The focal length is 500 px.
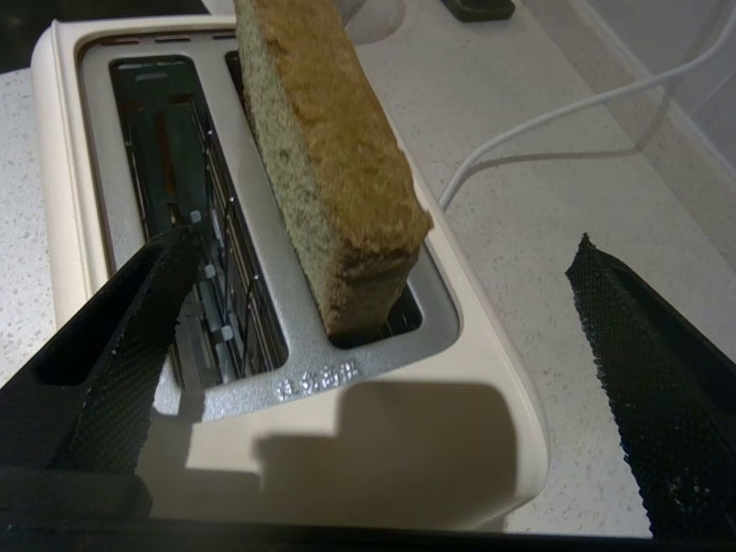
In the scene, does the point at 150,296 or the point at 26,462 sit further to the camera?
the point at 150,296

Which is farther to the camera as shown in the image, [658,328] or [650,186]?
[650,186]

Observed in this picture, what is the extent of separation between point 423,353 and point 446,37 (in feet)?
1.575

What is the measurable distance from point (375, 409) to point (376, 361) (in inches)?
0.55

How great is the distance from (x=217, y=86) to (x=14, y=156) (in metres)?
0.245

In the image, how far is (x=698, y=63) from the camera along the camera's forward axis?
1.229 ft

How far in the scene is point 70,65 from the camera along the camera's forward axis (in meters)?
0.158

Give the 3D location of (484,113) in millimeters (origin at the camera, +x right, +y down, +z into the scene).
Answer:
(110, -155, 477)

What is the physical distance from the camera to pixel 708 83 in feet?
1.502

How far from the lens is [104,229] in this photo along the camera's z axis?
13.2 cm

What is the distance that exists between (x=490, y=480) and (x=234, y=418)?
6.9 cm

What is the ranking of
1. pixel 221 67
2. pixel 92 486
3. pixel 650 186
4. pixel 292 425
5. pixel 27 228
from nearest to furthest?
pixel 92 486
pixel 292 425
pixel 221 67
pixel 27 228
pixel 650 186

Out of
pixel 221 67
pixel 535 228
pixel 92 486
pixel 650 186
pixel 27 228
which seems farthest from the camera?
pixel 650 186

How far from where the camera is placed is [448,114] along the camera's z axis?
0.463 metres

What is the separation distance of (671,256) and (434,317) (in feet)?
1.256

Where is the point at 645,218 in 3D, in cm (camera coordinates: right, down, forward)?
(25.0, -5.2, 45.9)

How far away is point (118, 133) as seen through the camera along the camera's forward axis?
0.152 m

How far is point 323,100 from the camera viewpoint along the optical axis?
9.4cm

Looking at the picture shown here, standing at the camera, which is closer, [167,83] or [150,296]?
[150,296]

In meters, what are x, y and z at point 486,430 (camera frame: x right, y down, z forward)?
(0.031, 0.041, 0.133)

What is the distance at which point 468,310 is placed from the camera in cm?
14.9

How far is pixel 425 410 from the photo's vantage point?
0.130 m

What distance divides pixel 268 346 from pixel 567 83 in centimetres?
50.9
